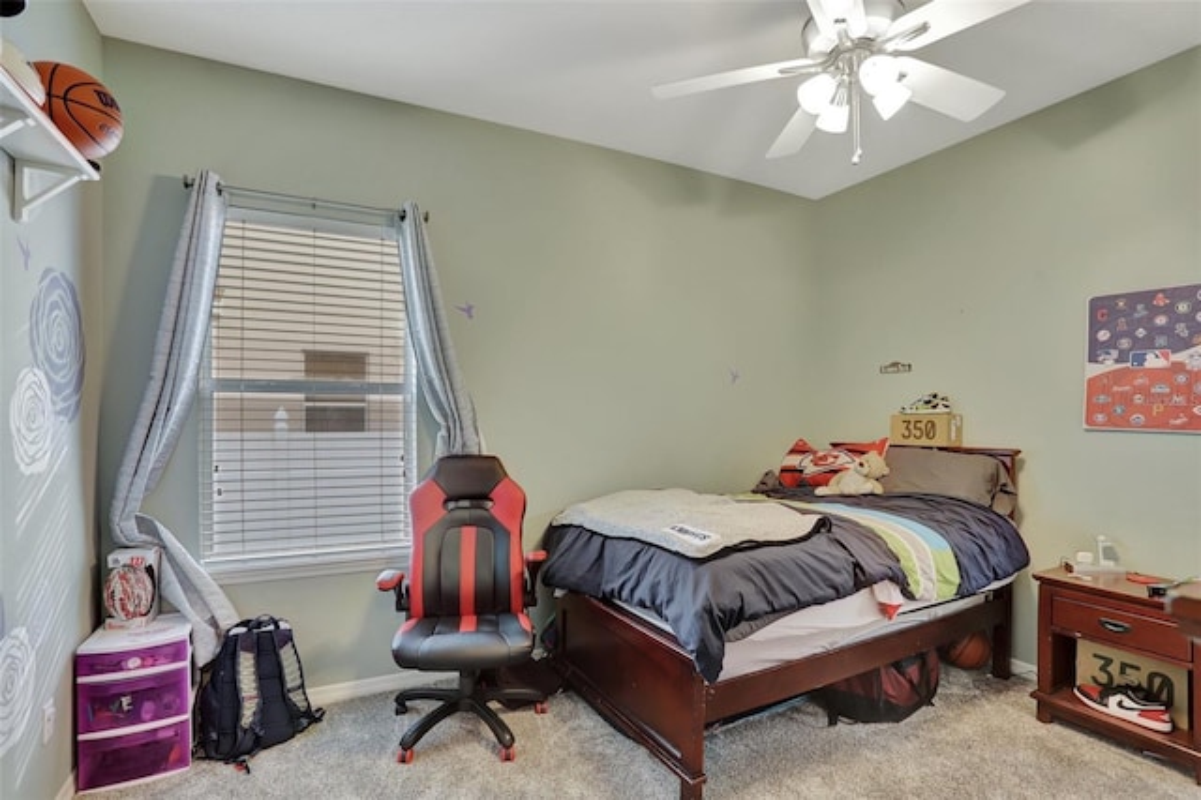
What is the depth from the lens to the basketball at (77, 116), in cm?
164.0
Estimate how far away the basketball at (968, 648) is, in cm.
297.5
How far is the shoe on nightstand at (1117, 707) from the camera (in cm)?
232.4
